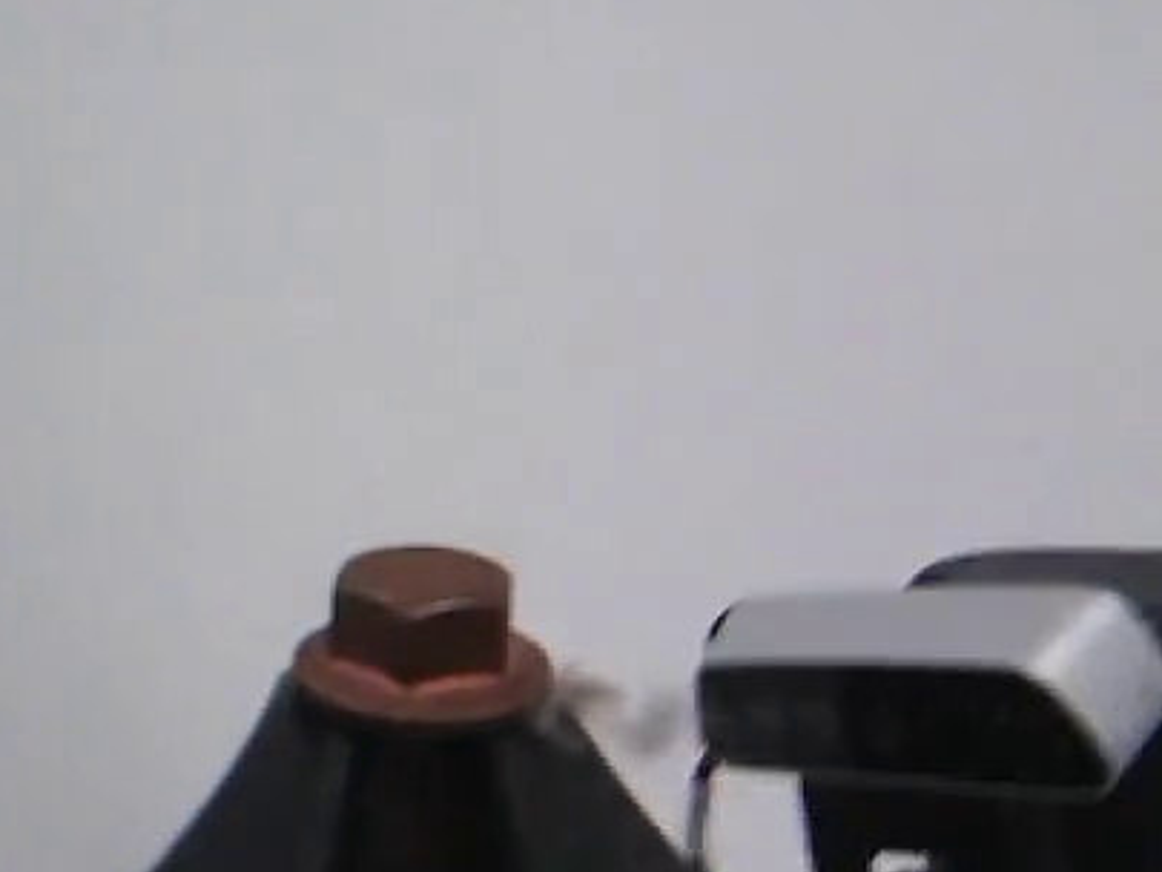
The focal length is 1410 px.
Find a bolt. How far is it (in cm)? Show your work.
Position in the image: (420, 623)
Opposite edges: (331, 615), (509, 615)
Size in the image = 509 - 331 = 178 px
True size ~ 1.4 cm
Depth = focal length * true size / size in the image = 1410 * 1.4 / 178 = 11.1 cm
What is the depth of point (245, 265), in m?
0.740
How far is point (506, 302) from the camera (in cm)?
68.4
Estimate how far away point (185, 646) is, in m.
0.759
